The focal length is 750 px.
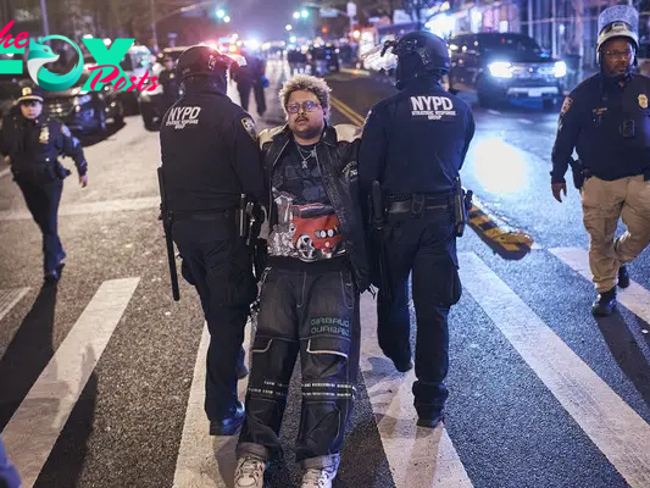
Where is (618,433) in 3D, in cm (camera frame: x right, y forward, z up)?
(158, 406, -102)

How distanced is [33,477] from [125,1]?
70158 millimetres

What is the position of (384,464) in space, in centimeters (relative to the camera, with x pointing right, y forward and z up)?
(31, 387, -113)

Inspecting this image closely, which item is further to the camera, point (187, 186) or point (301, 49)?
point (301, 49)

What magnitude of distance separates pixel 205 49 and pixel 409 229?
1497 mm

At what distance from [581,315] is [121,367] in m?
3.48

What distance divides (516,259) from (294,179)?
414 centimetres

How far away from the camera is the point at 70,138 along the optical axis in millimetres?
7587

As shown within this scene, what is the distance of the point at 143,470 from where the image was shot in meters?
3.94

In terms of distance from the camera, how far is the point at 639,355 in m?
5.07

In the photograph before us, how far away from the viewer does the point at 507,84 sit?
20.0m

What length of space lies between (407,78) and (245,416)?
2.03 metres

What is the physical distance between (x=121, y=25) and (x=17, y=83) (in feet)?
166

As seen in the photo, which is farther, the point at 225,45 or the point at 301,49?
the point at 301,49

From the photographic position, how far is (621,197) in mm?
5598

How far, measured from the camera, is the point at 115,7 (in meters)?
67.2

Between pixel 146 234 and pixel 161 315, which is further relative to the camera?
pixel 146 234

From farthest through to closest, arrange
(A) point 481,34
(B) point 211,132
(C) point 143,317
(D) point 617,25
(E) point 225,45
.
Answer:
(E) point 225,45, (A) point 481,34, (C) point 143,317, (D) point 617,25, (B) point 211,132

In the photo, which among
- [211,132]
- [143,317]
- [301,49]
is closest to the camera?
[211,132]

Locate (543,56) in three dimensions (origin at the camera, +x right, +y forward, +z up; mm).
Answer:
(6001, 20799, 5148)

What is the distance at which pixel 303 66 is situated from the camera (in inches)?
2112

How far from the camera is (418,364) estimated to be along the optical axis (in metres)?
4.24

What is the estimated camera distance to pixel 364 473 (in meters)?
3.80
